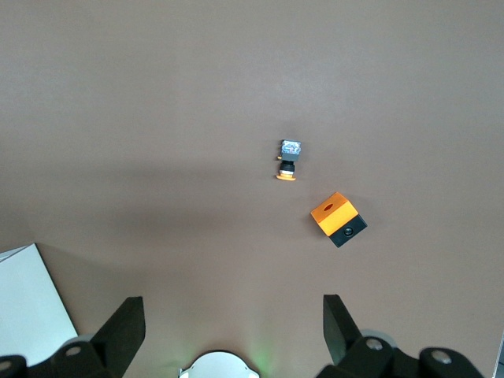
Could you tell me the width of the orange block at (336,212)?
71 millimetres
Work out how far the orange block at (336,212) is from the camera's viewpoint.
565 millimetres
